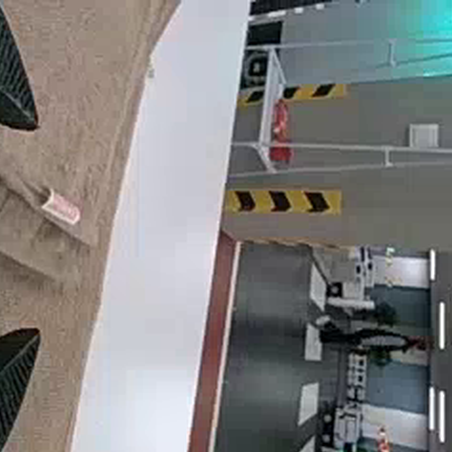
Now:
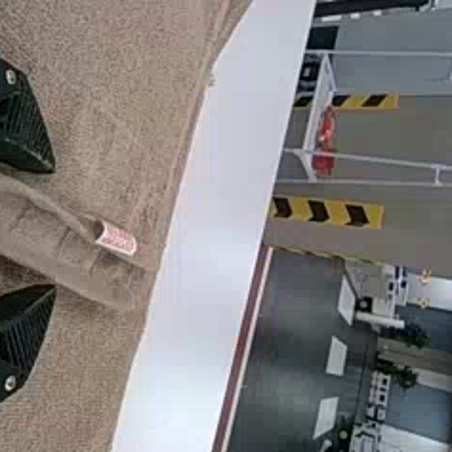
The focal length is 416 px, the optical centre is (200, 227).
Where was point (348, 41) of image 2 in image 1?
[293, 34]
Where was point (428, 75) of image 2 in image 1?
[370, 62]
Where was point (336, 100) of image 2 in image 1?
[287, 92]
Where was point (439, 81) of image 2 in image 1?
[381, 67]
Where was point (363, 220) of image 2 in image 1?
[323, 205]
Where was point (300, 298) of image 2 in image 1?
[272, 289]
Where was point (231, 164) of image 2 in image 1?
[181, 153]
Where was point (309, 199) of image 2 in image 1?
[270, 190]
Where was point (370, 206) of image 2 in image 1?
[329, 192]
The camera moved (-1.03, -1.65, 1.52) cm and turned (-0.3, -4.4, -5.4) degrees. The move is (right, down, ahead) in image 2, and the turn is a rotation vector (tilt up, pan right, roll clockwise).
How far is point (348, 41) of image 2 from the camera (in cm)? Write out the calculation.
Same point in image 1: (293, 34)
Lens distortion: small
Corrected for the turn = (293, 34) rotated by (0.3, 4.4, 5.4) degrees = (346, 38)
Disparity in y = 38 - 41 = -3 px, too small to triangulate
Depth ≈ 240.4 cm
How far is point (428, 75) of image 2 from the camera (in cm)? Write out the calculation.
Same point in image 1: (370, 62)
Lens distortion: small
Corrected for the turn = (370, 62) rotated by (0.3, 4.4, 5.4) degrees = (425, 72)
Disparity in x = 425 - 428 = -3 px, too small to triangulate
Depth ≈ 208.7 cm
